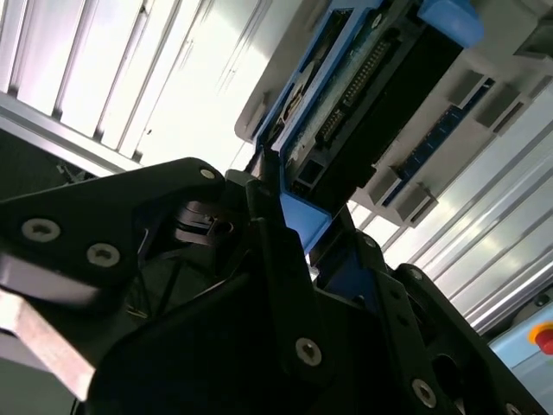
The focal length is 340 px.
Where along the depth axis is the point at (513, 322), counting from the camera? ~422 mm
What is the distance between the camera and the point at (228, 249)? ~109 mm
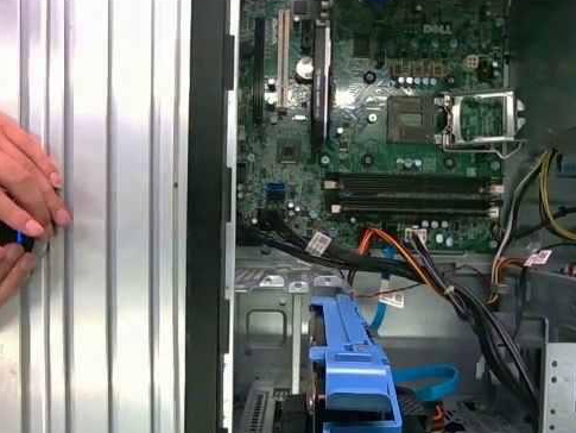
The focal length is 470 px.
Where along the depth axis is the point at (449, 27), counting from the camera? ~427 mm
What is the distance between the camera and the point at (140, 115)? ~452 mm
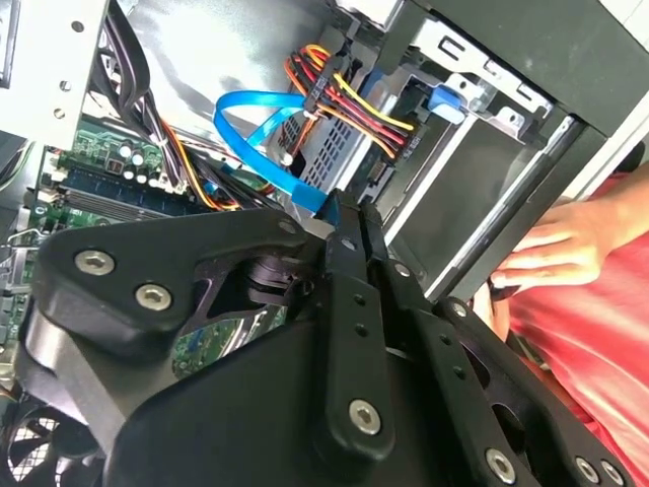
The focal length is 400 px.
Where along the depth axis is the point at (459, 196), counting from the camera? ~256 mm
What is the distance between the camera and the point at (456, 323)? ~113 mm
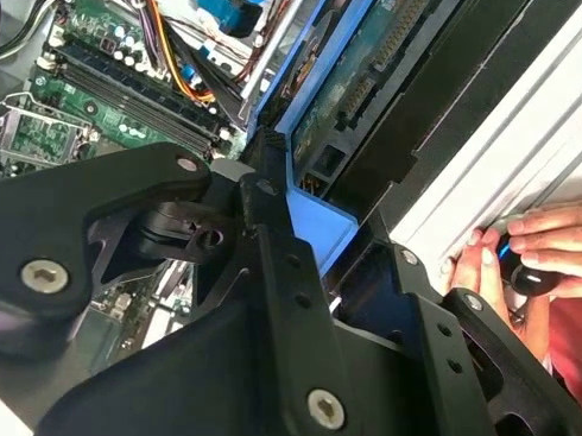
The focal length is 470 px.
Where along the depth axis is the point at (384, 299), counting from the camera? ~115 mm
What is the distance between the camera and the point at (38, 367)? ~64 mm
